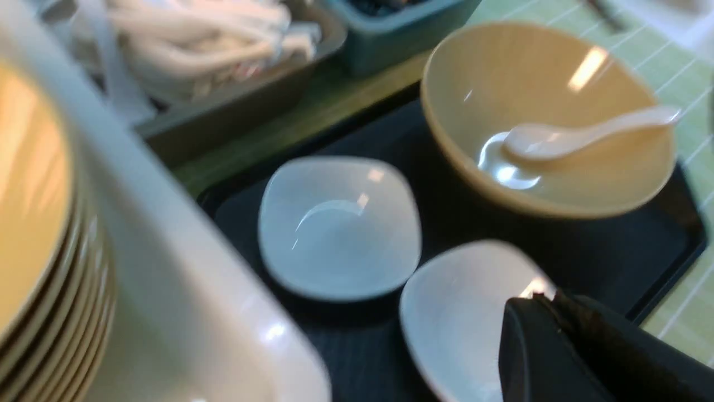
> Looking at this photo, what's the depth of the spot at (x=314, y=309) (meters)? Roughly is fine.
around 0.38 meters
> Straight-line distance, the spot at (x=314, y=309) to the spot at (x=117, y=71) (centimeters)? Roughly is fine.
around 24 centimeters
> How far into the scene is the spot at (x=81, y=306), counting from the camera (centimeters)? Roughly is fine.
around 23 centimeters
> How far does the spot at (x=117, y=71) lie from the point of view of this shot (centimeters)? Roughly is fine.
around 40 centimeters
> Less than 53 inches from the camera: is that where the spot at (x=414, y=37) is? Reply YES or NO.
YES
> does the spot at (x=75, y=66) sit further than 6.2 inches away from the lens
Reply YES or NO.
YES
